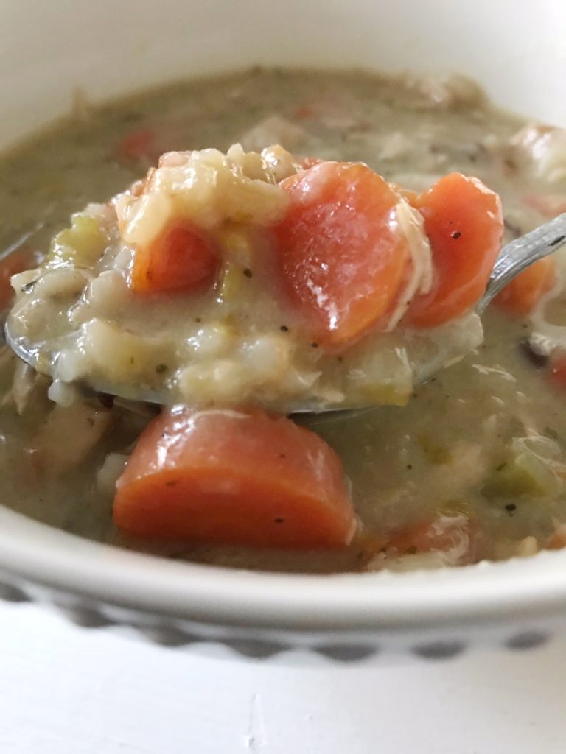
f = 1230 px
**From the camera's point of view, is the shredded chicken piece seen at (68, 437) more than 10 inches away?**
No

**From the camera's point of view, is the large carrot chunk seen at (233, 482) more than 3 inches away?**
Yes

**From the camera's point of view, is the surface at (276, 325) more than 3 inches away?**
Yes

